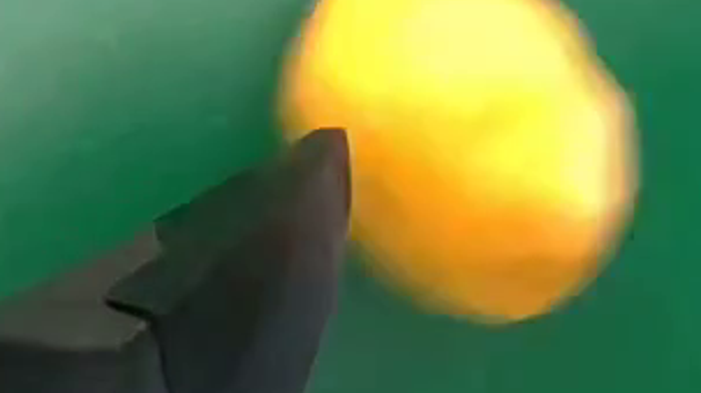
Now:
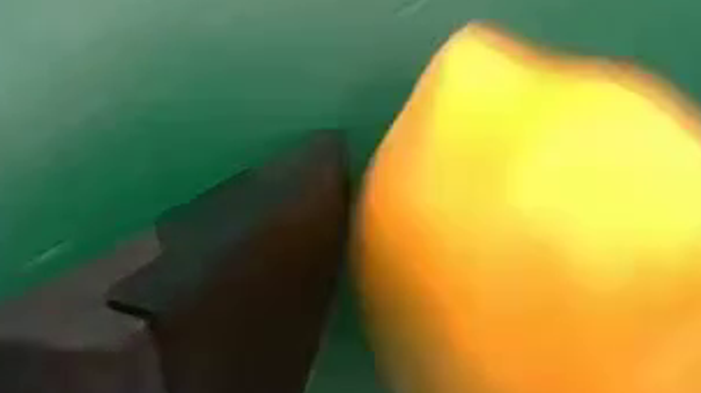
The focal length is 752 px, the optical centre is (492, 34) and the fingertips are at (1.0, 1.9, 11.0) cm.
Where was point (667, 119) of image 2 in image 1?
[529, 12]
